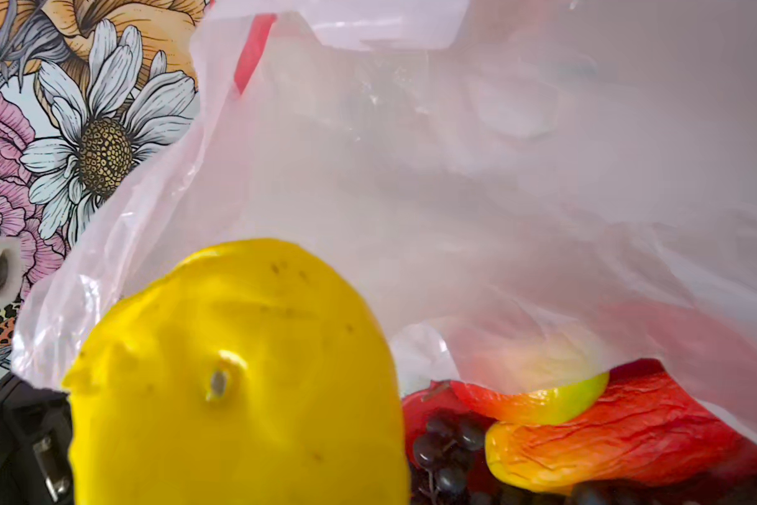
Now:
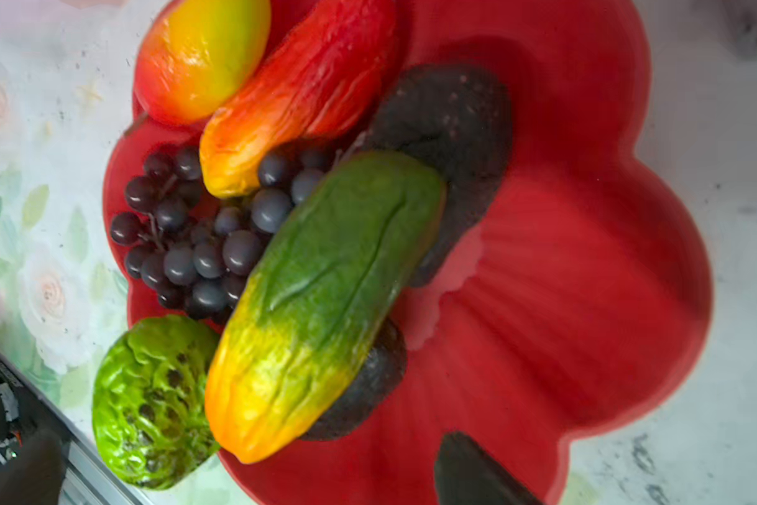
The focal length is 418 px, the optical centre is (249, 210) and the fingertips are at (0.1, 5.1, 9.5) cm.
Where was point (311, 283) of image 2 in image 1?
out of view
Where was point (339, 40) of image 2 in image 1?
[685, 426]
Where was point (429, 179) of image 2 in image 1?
out of view
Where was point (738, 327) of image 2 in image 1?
out of view
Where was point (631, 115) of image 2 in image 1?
out of view
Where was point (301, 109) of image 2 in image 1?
[631, 463]
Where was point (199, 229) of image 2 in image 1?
out of view
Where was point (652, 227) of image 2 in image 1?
out of view
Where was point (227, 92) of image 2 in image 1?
[556, 423]
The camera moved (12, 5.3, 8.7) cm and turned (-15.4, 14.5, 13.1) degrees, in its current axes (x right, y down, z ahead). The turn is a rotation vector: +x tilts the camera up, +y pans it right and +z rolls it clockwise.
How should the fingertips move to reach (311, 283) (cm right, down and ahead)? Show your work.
Match in image 1: out of view, so can't triangulate
Estimated depth ~ 13.6 cm
Right of the camera ~ 2.0 cm
Down from the camera ~ 2.2 cm
From the fingertips = (right, down, depth) - fingertips = (2.0, 2.2, 13.6) - (0.1, 5.1, 9.5) = (1.9, -2.9, 4.1) cm
Between the fingers? no
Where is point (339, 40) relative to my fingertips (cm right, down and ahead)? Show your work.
Match in image 1: (685, 426)
Lens distortion: small
Without the rotation = (685, 426) rotated by (15.4, -14.5, -13.1) degrees = (507, 206)
Parallax in x = 507 - 339 = 168 px
Pixels from centre = 507 - 249 = 258 px
Depth = (focal length * move right - pixels from centre * move ahead) / parallax = (418 * 12 - 258 * 8.7) / 168 = (5016 - 2244.6) / 168 = 2771.4 / 168 = 16.5 cm
Right of the camera ~ 3.5 cm
Down from the camera ~ -6.3 cm
From the fingertips = (right, down, depth) - fingertips = (3.5, -6.3, 16.5) - (0.1, 5.1, 9.5) = (3.4, -11.4, 7.0) cm
Between the fingers? no
